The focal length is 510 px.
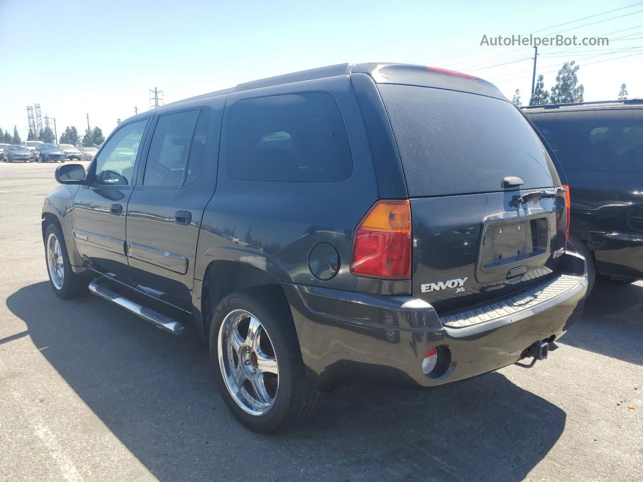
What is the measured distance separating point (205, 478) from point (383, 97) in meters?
2.08

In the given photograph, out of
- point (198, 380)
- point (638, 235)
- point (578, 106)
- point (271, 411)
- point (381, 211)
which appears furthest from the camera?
point (578, 106)

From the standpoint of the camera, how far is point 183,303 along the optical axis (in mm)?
3535

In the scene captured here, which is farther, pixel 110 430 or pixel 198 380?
pixel 198 380

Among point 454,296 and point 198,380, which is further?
point 198,380

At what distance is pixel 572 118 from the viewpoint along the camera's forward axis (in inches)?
202

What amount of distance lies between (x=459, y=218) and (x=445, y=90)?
86cm

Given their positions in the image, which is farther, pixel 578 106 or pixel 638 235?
pixel 578 106

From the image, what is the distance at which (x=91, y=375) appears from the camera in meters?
3.66

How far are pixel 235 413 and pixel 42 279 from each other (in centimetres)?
454

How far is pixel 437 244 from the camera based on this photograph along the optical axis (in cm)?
237

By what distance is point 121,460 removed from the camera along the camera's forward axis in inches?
105

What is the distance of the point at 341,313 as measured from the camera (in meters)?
2.36

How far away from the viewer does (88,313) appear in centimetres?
506

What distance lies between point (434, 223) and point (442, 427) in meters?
1.34

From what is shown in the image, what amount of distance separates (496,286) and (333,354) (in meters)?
0.96

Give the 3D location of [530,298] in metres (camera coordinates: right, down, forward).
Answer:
(1.14, 0.31, 2.79)

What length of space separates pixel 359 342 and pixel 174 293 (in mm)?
1758

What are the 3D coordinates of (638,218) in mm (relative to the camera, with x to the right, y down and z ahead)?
(2744, -198, 4418)

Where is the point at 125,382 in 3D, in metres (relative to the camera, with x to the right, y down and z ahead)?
(-1.37, 0.99, 3.56)

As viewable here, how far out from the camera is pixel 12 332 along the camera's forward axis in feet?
14.8

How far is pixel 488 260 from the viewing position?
2.61 metres

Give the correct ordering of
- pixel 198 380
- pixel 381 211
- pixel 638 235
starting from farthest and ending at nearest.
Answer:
pixel 638 235, pixel 198 380, pixel 381 211
